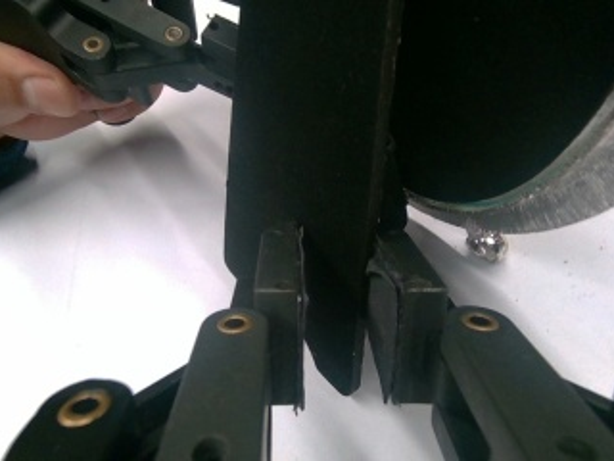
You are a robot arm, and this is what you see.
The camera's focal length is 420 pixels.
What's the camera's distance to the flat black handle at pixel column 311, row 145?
3.6 inches, roughly.
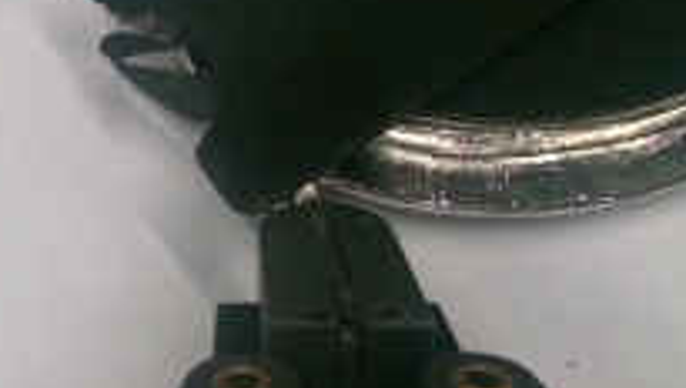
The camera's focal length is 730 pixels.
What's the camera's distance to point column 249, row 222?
5.2 inches, roughly.
